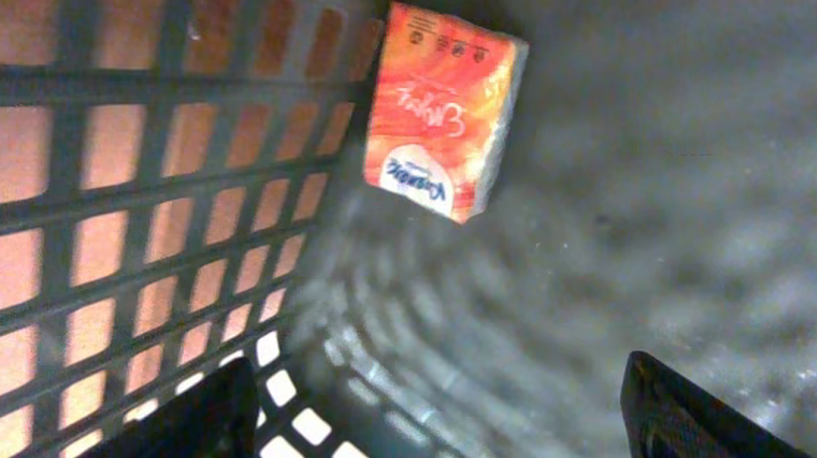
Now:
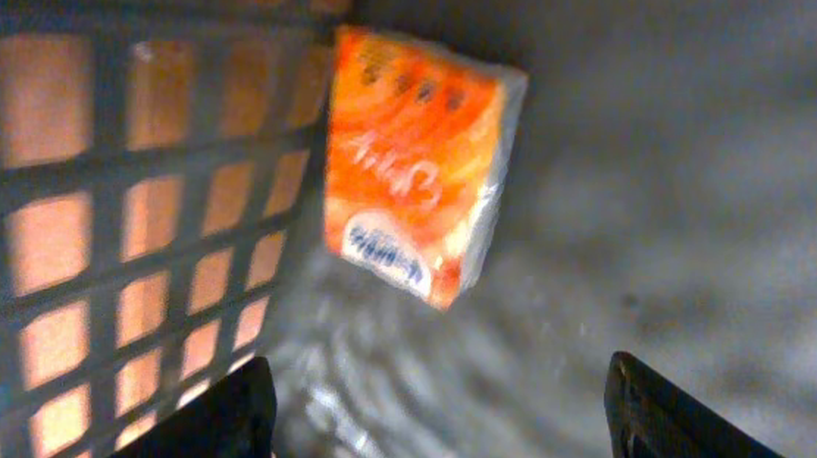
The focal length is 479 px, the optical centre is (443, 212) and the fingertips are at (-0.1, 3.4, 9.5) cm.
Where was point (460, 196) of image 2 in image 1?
[479, 130]
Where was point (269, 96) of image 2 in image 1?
[338, 52]
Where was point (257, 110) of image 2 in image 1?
[328, 62]
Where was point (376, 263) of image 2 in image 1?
[406, 191]
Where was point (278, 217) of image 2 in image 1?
[326, 158]
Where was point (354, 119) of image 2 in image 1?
[401, 71]
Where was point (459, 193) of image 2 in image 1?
[478, 127]
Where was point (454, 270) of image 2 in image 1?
[471, 192]
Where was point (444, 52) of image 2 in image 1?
[470, 23]
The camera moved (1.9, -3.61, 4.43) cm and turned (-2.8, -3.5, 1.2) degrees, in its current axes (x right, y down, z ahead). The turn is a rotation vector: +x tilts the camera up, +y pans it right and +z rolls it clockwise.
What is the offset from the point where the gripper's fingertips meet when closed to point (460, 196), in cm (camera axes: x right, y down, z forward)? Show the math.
Match in image 1: (479, 130)
Lens distortion: small
Corrected for the turn = (479, 130) rotated by (2.8, 3.5, -1.2) degrees = (507, 104)
Disparity in y = 104 - 196 = -92 px
Pixels from centre = 104 - 212 = -108 px
Depth = (focal length * move down - pixels from centre * move ahead) / disparity = (479 * (-3.61) - (-108) * 4.43) / (-92) = (-1729.19 - (-478.44)) / (-92) = -1250.75 / (-92) = 13.6 cm
Right of the camera = (x - centre x) * depth / focal length = (460 - 443) * 13.6 / 479 = 0.5 cm
Down from the camera = (y - centre y) * depth / focal length = (196 - 212) * 13.6 / 479 = -0.5 cm
From the fingertips = (right, down, depth) - fingertips = (0.5, -0.5, 13.6) - (-0.1, 3.4, 9.5) = (0.6, -3.9, 4.1) cm
Between the fingers? no
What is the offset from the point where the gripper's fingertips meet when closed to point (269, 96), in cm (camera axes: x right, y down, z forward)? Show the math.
Match in image 1: (338, 52)
Lens distortion: small
Corrected for the turn = (338, 52) rotated by (2.8, 3.5, -1.2) degrees = (363, 30)
Disparity in x = 363 - 269 = 94 px
Pixels from centre = 363 - 443 = -80 px
Depth = (focal length * move right - pixels from centre * move ahead) / disparity = (479 * 1.9 - (-80) * 4.43) / 94 = (910.1 - (-354.4)) / 94 = 1264.5 / 94 = 13.5 cm
Right of the camera = (x - centre x) * depth / focal length = (269 - 443) * 13.5 / 479 = -4.9 cm
Down from the camera = (y - centre y) * depth / focal length = (96 - 212) * 13.5 / 479 = -3.3 cm
From the fingertips = (right, down, depth) - fingertips = (-4.9, -3.3, 13.5) - (-0.1, 3.4, 9.5) = (-4.8, -6.7, 4.0) cm
Between the fingers? no
